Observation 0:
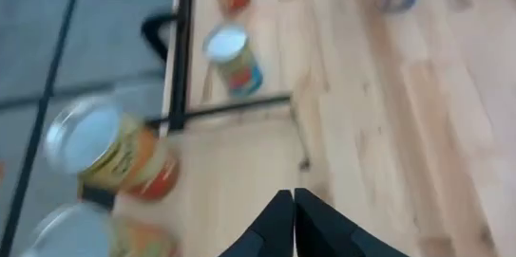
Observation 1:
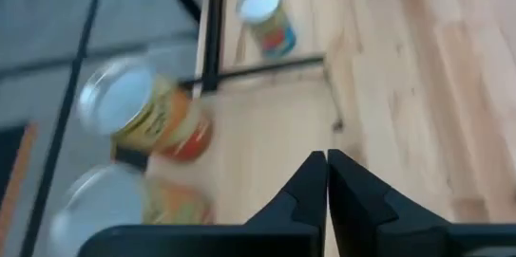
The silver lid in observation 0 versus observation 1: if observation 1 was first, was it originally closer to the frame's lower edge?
no

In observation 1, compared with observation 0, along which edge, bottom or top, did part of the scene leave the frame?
top

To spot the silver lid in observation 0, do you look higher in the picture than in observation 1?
no

